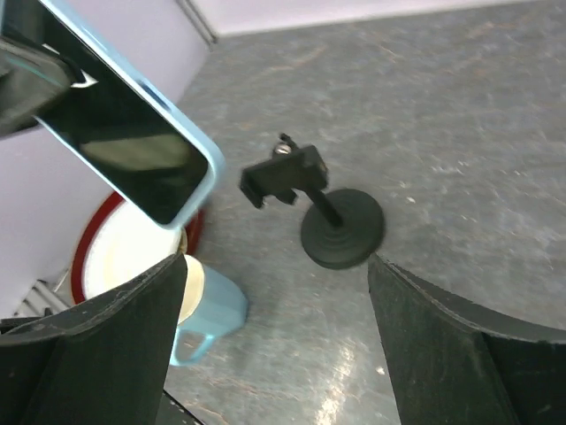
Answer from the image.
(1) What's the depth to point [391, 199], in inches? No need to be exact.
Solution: 17 in.
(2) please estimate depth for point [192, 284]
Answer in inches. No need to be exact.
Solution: 15 in.
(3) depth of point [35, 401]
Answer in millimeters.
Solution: 61 mm.
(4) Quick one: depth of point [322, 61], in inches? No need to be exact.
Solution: 25 in.
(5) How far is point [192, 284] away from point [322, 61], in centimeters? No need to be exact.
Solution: 48 cm.
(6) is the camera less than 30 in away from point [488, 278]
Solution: Yes.
